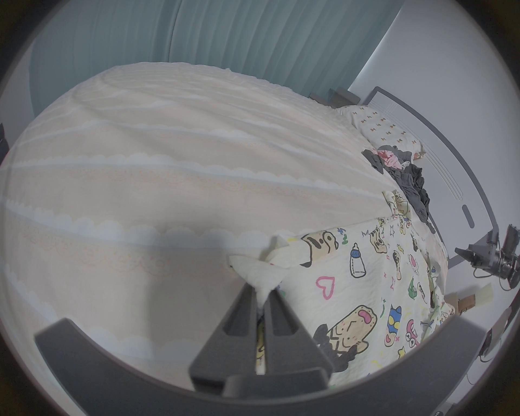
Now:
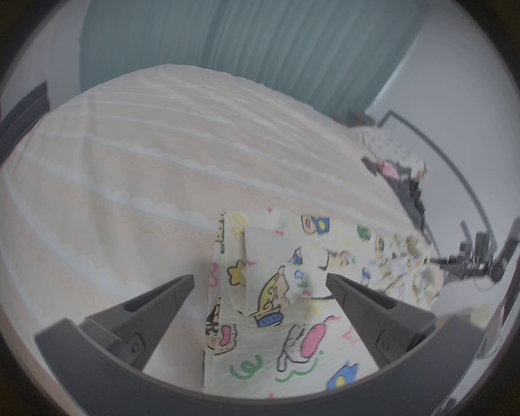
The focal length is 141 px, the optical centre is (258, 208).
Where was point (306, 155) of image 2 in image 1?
[314, 190]
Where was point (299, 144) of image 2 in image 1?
[298, 167]
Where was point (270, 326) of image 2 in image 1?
moved
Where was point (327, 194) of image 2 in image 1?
[357, 277]
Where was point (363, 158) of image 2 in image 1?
[364, 152]
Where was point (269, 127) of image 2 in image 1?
[242, 142]
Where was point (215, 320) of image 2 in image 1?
moved
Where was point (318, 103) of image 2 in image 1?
[295, 84]
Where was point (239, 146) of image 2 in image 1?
[180, 240]
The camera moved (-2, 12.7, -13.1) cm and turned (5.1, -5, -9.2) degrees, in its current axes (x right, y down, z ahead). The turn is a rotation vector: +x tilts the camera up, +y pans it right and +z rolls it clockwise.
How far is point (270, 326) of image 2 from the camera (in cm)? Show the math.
Same point in image 1: it moved, so can't triangulate
Depth by eye ≈ 8.2 cm
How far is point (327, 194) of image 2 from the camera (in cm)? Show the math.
Same point in image 1: (357, 277)
Lens distortion: too large to triangulate
Depth by eye ≈ 23.7 cm
